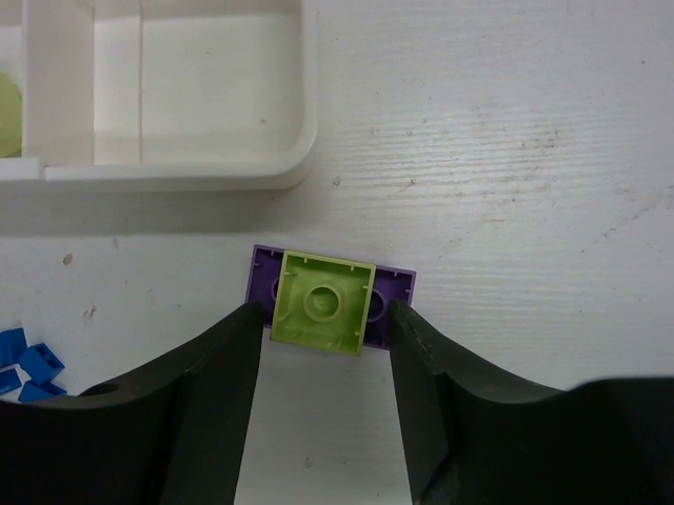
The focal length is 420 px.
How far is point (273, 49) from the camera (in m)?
0.18
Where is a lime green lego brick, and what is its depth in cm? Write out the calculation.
Position in the image: (323, 295)
Edges: (277, 295), (367, 310)
Size in pixels = sqrt((367 - 277)^2 + (310 - 295)^2) = 91 px
True size: about 3.1 cm
Depth = focal length * true size / size in pixels = 420 * 3.1 / 91 = 14.3 cm
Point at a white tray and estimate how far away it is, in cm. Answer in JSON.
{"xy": [153, 95], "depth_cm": 18.5}
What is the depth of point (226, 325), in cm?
11.6
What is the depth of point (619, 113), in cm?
17.5
